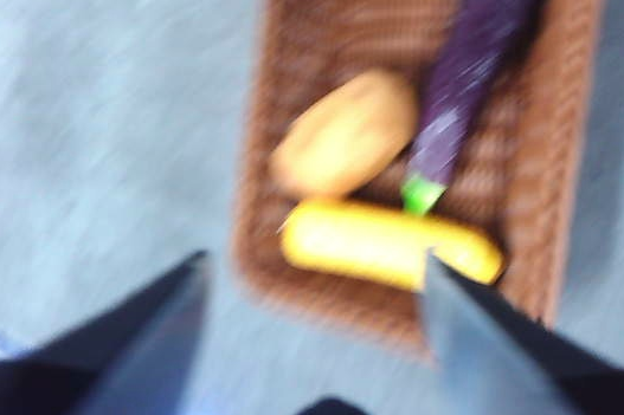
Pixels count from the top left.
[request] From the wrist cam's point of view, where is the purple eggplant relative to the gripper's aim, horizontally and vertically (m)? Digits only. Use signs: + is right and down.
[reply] 0.086, -0.012
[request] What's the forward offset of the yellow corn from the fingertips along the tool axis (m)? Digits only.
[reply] 0.158
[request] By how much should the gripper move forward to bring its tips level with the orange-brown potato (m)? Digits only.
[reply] 0.176
